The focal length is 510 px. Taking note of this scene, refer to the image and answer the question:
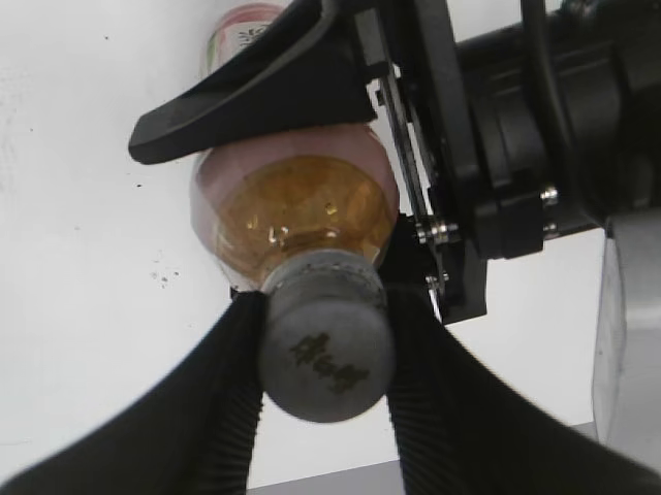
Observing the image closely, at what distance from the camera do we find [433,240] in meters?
0.141

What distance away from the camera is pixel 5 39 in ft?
0.840

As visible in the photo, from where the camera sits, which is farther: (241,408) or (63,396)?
(63,396)

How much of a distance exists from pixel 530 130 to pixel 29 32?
0.252 metres

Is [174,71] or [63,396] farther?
[63,396]

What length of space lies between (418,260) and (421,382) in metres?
0.085

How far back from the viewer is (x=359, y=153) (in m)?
0.138

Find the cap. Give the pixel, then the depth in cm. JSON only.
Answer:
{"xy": [326, 352], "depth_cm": 10.2}

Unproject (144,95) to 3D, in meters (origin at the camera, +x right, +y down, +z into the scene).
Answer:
(-0.105, -0.074, 0.283)

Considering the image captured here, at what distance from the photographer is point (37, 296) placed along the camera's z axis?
1.124 ft

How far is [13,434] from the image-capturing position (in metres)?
0.409

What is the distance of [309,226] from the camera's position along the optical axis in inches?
5.01

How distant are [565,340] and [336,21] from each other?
435 mm

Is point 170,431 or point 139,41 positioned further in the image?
point 139,41

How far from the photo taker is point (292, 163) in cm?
13.0

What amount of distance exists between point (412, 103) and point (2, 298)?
322 millimetres

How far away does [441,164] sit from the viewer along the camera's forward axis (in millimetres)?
136

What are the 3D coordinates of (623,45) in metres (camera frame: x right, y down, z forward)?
(0.067, -0.042, 0.117)
